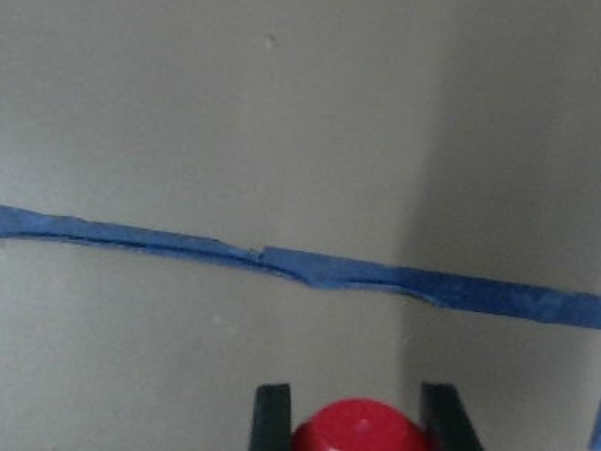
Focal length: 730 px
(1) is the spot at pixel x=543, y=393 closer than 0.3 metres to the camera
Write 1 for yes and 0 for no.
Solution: 1
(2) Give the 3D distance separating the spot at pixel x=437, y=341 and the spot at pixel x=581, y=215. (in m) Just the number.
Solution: 0.052
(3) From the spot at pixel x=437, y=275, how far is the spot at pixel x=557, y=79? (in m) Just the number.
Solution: 0.060
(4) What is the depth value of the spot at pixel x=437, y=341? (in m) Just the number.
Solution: 0.206
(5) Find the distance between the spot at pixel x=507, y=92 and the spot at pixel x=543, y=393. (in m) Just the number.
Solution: 0.087
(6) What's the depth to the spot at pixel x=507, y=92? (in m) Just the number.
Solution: 0.185
